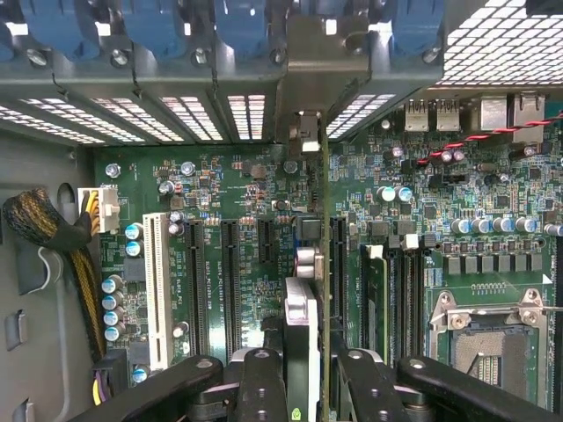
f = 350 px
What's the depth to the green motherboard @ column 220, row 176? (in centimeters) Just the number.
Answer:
19.8
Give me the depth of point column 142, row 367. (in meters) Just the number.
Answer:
0.197
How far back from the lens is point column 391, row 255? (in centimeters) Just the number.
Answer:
19.6
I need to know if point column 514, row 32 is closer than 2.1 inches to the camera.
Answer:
No
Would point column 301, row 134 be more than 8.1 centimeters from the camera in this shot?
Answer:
Yes
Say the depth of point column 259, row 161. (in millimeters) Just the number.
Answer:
199
